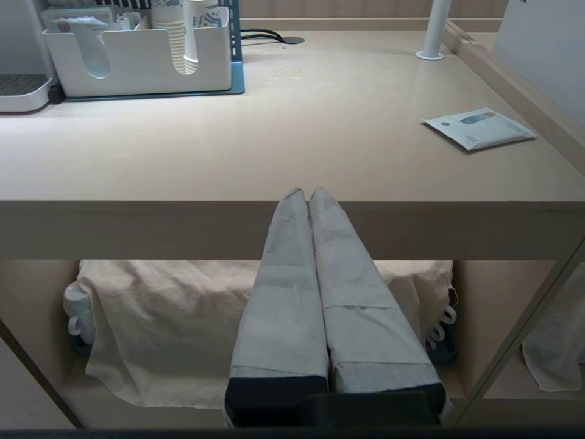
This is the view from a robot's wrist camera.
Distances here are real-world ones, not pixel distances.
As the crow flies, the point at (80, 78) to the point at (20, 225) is twenty-eight centimetres.
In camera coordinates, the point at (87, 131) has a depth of fifty-six centimetres.
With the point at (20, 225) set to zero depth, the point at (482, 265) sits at twenty-six centimetres.
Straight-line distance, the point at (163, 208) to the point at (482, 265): fifty-six centimetres.
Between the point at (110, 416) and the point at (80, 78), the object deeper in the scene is the point at (110, 416).
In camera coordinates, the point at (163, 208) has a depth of forty-four centimetres.
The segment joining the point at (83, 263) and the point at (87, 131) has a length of thirty-three centimetres.
